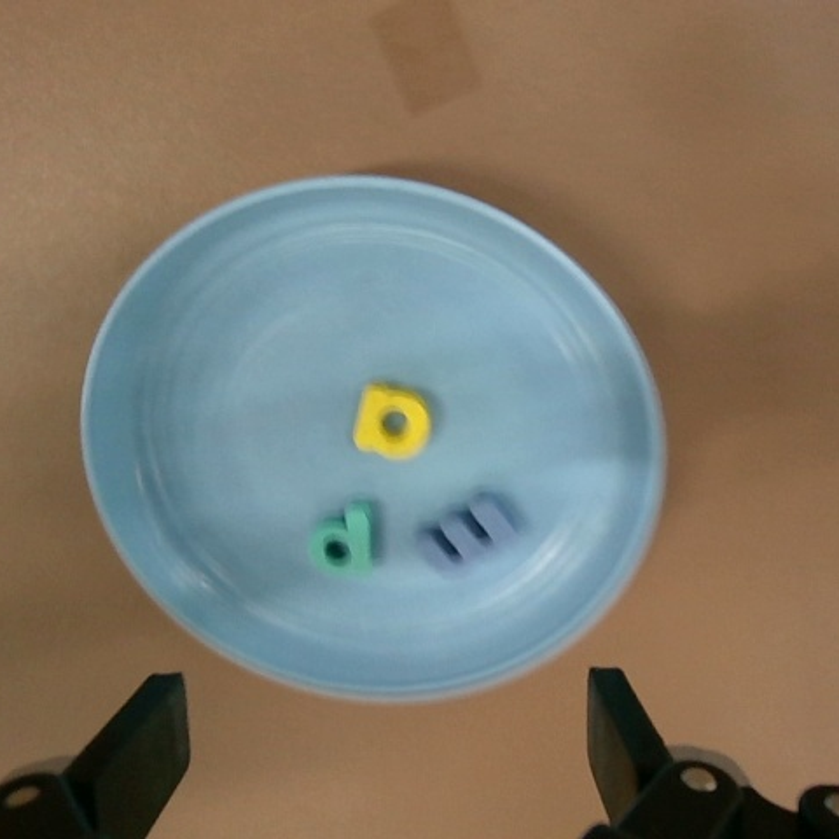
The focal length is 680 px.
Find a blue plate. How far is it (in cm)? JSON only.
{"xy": [219, 383], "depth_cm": 24.3}
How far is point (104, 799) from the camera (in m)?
0.11
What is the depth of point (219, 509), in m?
0.26
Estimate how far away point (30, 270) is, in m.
0.23
